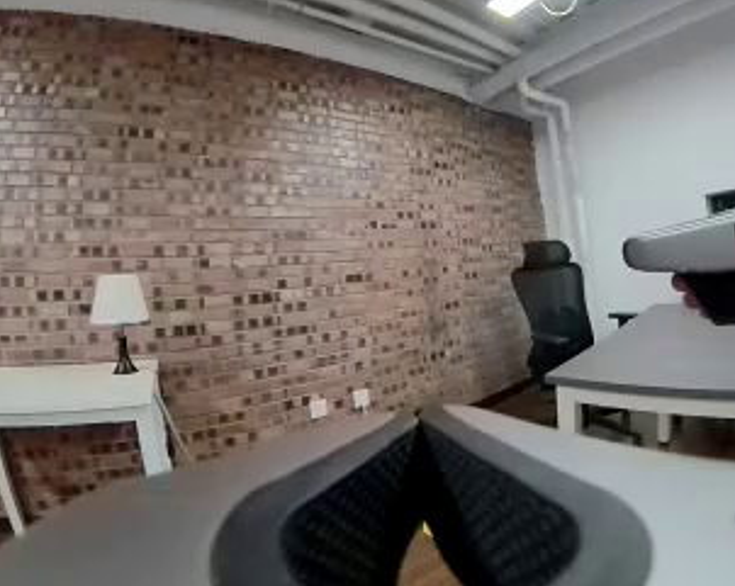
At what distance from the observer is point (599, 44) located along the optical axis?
1690 millimetres

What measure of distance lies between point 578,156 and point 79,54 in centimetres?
328.0

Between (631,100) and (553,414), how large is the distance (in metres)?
2.32

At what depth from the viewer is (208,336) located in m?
1.62

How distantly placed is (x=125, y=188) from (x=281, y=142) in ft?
2.55

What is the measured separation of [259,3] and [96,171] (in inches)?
49.59

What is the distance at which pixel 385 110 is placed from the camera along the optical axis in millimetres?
2067

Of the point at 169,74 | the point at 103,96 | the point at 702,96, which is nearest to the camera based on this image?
the point at 103,96

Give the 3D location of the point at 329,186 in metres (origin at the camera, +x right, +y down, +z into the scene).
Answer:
(-0.208, -0.571, 1.896)

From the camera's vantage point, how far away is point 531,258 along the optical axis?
197.3 centimetres

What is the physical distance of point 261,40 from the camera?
5.409ft

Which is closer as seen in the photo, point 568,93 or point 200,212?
point 200,212

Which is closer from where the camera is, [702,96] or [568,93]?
[702,96]

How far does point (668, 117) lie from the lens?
1.84m

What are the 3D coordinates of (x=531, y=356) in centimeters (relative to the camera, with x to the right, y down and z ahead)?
(89.3, 37.0, 190.5)

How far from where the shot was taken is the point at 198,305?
1593 mm

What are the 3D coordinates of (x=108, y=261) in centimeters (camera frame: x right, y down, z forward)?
(-109.6, -9.9, 139.1)

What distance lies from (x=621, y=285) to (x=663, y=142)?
1.11 metres

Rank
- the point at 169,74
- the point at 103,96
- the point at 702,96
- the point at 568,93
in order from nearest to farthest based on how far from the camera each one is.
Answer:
the point at 103,96, the point at 169,74, the point at 702,96, the point at 568,93

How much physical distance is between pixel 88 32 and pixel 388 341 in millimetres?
2218

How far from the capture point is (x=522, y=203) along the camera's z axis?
107.50 inches

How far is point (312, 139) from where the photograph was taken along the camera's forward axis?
1.84 metres

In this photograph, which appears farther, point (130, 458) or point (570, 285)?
point (570, 285)
